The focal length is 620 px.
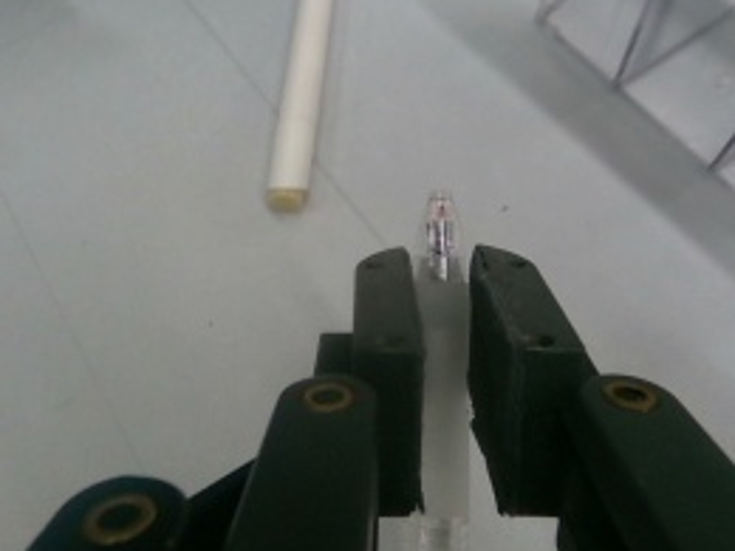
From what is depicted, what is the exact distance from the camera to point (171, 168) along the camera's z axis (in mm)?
206

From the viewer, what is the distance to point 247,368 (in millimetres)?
177

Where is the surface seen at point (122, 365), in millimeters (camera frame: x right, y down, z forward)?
(-71, 26, 181)

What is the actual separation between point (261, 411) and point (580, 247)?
0.104 m

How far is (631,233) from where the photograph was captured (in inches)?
7.14

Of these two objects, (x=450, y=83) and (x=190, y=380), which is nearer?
(x=190, y=380)

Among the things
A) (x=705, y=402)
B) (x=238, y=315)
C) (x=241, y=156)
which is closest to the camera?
(x=705, y=402)

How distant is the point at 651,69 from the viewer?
20.3 cm

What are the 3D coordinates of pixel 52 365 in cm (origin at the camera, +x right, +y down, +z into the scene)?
(-9.3, 2.7, 18.3)

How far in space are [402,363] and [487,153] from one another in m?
0.136

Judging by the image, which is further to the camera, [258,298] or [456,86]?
[456,86]

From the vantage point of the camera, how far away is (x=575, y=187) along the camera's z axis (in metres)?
0.189

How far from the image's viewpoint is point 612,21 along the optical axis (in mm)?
213

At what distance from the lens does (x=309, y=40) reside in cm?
20.9

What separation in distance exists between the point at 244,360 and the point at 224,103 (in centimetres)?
9.3

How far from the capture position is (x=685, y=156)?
190 millimetres

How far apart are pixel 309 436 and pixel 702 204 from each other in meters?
0.165

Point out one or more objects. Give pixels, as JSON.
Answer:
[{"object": "thin clear pen", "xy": [439, 227]}]
